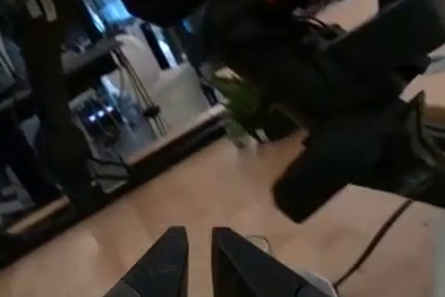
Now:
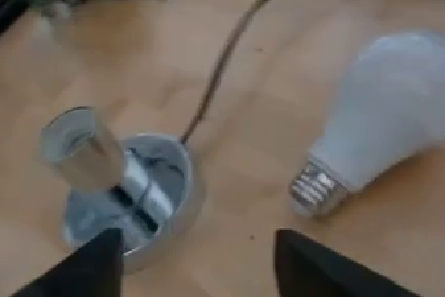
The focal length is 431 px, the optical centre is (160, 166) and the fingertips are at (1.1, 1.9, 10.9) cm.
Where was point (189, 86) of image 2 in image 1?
[349, 236]
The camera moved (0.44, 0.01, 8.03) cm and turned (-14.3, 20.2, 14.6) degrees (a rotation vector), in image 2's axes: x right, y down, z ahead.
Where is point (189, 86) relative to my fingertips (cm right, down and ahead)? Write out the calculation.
Same point in image 1: (349, 236)
Lens distortion: small, but the parallax is too slight for a reliable depth
Depth ≈ 35.1 cm
Right of the camera = (x - centre x) · depth / focal length = (189 - 160) · 35.1 / 431 = 2.4 cm
Down from the camera = (y - centre y) · depth / focal length = (86 - 166) · 35.1 / 431 = -6.5 cm
Offset = (right, down, depth) - fingertips = (2.4, -6.5, 35.1) - (1.1, 1.9, 10.9) = (1.3, -8.4, 24.2) cm
Would closing now pinch that exact spot? no
